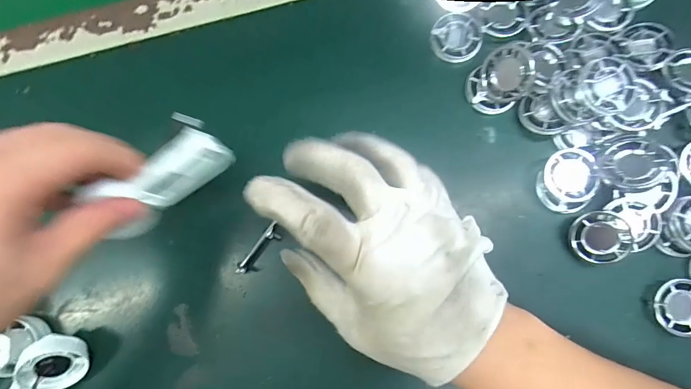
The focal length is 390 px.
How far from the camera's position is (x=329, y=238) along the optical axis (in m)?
0.186

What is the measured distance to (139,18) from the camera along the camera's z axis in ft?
1.097

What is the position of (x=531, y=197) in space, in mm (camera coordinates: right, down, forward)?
(139, 2, 288)

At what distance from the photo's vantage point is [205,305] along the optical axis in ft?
1.091

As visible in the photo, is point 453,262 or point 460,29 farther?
point 460,29

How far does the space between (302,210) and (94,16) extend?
0.288m

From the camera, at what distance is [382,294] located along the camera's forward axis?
0.618 ft

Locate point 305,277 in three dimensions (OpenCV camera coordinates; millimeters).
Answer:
(-23, 49, 228)

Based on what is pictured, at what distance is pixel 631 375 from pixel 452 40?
0.253 meters

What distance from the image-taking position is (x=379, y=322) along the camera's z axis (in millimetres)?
197

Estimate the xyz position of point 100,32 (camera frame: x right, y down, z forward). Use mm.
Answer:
(-204, -135, 336)

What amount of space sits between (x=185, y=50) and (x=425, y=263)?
27.3cm

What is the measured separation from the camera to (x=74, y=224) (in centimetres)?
20.0

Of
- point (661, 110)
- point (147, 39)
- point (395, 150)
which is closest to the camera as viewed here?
point (395, 150)

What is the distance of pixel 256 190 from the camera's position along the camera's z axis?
201mm

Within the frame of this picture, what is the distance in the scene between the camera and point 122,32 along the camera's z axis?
0.332 meters

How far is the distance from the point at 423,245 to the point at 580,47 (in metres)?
0.212

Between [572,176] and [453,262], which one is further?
[572,176]

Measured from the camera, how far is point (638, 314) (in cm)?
27.2

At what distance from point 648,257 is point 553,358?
127 mm

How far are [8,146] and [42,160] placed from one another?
0.014m

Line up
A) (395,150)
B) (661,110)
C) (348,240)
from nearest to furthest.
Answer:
(348,240)
(395,150)
(661,110)
